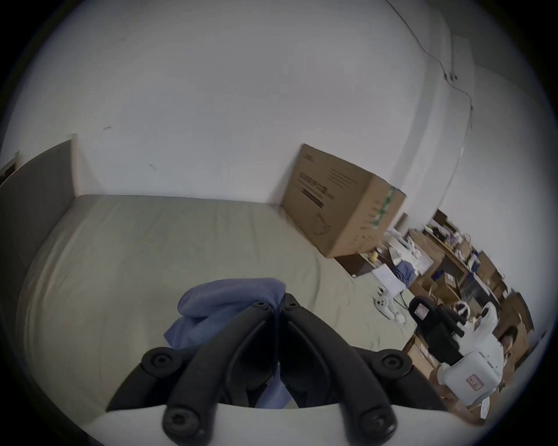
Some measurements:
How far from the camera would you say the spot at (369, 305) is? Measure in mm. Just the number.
619
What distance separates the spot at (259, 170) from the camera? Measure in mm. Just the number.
1055
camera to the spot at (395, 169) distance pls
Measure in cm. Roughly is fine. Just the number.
172
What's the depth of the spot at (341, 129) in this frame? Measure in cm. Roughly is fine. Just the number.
111
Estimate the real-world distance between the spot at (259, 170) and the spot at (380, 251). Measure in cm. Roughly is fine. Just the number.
105
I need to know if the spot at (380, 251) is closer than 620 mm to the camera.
no
